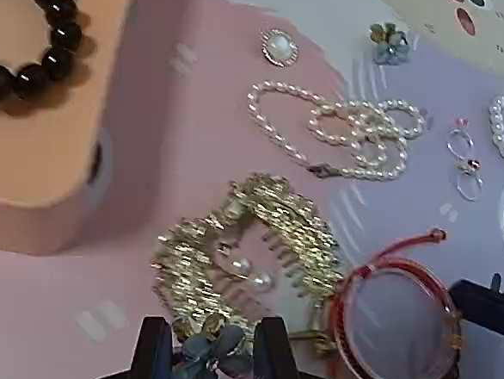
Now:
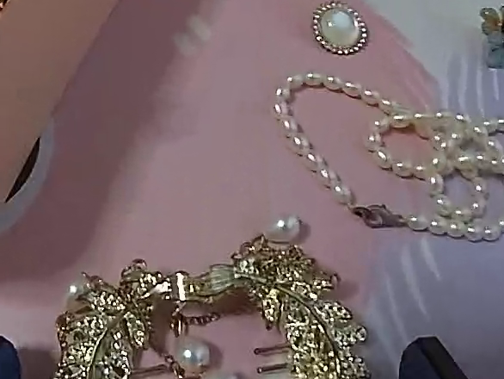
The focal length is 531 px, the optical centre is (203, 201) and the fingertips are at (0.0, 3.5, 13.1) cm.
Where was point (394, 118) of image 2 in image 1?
[323, 107]
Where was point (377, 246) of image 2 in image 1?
[326, 189]
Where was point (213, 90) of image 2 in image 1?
[207, 98]
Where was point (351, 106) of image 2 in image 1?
[295, 102]
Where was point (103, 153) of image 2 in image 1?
[147, 148]
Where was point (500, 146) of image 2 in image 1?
[392, 119]
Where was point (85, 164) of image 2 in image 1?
[137, 158]
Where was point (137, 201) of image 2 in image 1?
[178, 179]
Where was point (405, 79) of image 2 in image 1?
[326, 80]
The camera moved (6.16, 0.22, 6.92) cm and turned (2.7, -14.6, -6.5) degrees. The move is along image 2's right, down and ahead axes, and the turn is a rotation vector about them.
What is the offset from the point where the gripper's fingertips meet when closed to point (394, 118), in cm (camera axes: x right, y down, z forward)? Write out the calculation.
In image 1: (323, 107)
Lens distortion: noticeable, but triangulation still works here
With the camera's turn undone = (323, 107) rotated by (-2.7, 14.6, 6.5) degrees = (486, 148)
Shift in x = 486 − 394 = 92 px
Pixels from centre = 486 − 203 = 283 px
Depth = (focal length × move right − pixels from centre × move ahead) / shift = (531 × 6.16 − 283 × 6.92) / 92 = (3270.96 − 1958.36) / 92 = 1312.6 / 92 = 14.3 cm
Right of the camera ≈ 5.4 cm
Down from the camera ≈ -2.4 cm
From the fingertips = (right, down, depth) − fingertips = (5.4, -2.4, 14.3) − (0.0, 3.5, 13.1) = (5.4, -5.9, 1.2) cm
Between the fingers? no
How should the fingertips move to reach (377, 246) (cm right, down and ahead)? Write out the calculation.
In image 1: (326, 189)
Lens distortion: small
With the camera's turn undone = (326, 189) rotated by (-2.7, 14.6, 6.5) degrees = (480, 238)
Shift in x = 480 − 377 = 103 px
Pixels from centre = 480 − 203 = 277 px
Depth = (focal length × move right − pixels from centre × move ahead) / shift = (531 × 6.16 − 277 × 6.92) / 103 = (3270.96 − 1916.84) / 103 = 1354.12 / 103 = 13.1 cm
Right of the camera ≈ 4.5 cm
Down from the camera ≈ 1.2 cm
From the fingertips = (right, down, depth) − fingertips = (4.5, 1.2, 13.1) − (0.0, 3.5, 13.1) = (4.5, -2.3, 0.0) cm
Between the fingers? no
